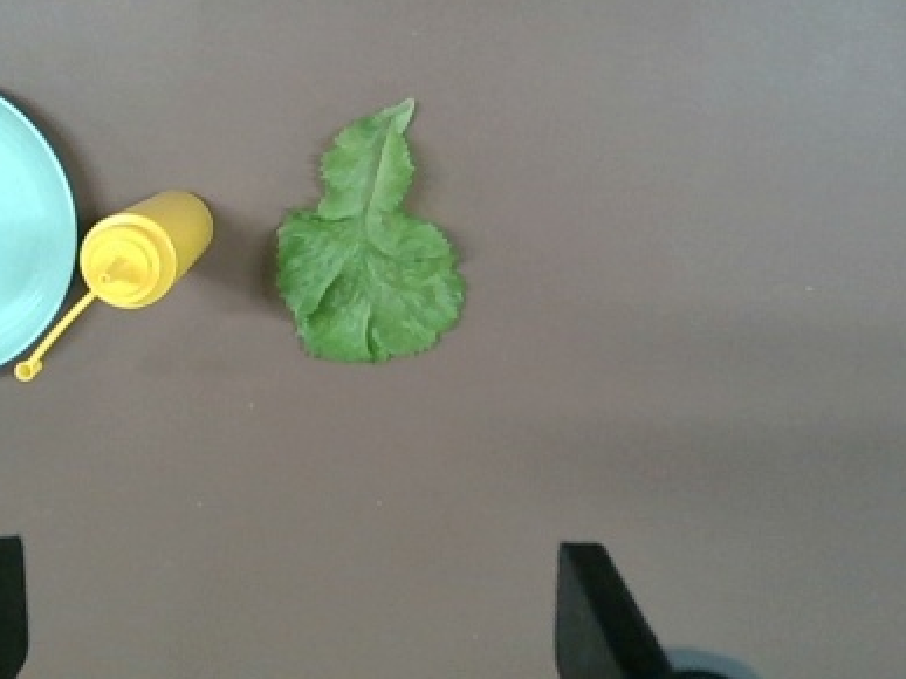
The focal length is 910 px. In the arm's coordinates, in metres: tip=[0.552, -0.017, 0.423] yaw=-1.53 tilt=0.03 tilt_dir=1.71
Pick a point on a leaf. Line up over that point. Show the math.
Leaf: pixel (371, 286)
Going straight down, the gripper lands at: (354, 251)
Offset right in the picture ≈ 0.010 m
Offset up in the picture ≈ -0.023 m
Picture right, in the arm's axes = (cos(yaw), sin(yaw)) = (cos(-1.53), sin(-1.53)) = (0.041, -0.999)
Picture up, in the arm's axes = (-sin(yaw), cos(yaw)) = (0.999, 0.041)
Move = offset right · picture right + offset up · picture up = 0.010 · (0.041, -0.999) + (-0.023) · (0.999, 0.041) = (-0.023, -0.011) m
Goal = tip + move = (0.552, -0.017) + (-0.023, -0.011) = (0.529, -0.028) m
Distance to move = √((-0.023)² + (-0.011)²) = 0.025 m
Lined up before moving (within 0.02 m)? 0.025 ≥ 0.02, so no
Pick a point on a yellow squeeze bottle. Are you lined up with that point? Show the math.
Yellow squeeze bottle: pixel (143, 247)
Going straight down, the gripper lands at: (354, 251)
Offset right in the picture ≈ -0.097 m
Offset up in the picture ≈ 0.022 m
Picture right, in the arm's axes = (cos(yaw), sin(yaw)) = (cos(-1.53), sin(-1.53)) = (0.041, -0.999)
Picture up, in the arm's axes = (-sin(yaw), cos(yaw)) = (0.999, 0.041)
Move = offset right · picture right + offset up · picture up = -0.097 · (0.041, -0.999) + 0.022 · (0.999, 0.041) = (0.018, 0.098) m
Goal = tip + move = (0.552, -0.017) + (0.018, 0.098) = (0.570, 0.081) m
Distance to move = √(0.018² + 0.098²) = 0.100 m
Lined up (within 0.02 m)? 0.100 ≥ 0.02, so no
